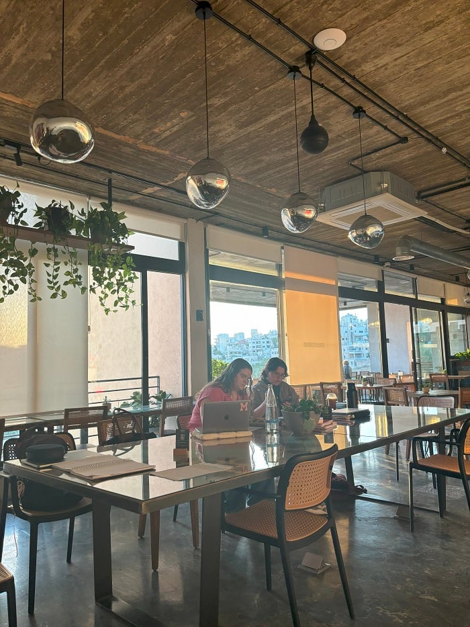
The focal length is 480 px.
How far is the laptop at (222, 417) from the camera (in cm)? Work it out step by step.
Edge pixels: (201, 418), (249, 416)
True size across the line of sight ≈ 31.3 cm
Size in pixels = √((249 − 201)² + (418 − 416)²) = 48 px
Depth = focal length × true size ÷ size in pixels = 480 × 31.3 ÷ 48 = 313.0 cm
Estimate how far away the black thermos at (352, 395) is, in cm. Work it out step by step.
Edge pixels: (351, 381), (352, 408)
True size across the line of sight ≈ 25.0 cm
Size in pixels = √((352 − 351)² + (408 − 381)²) = 27 px
Depth = focal length × true size ÷ size in pixels = 480 × 25.0 ÷ 27 = 444.4 cm
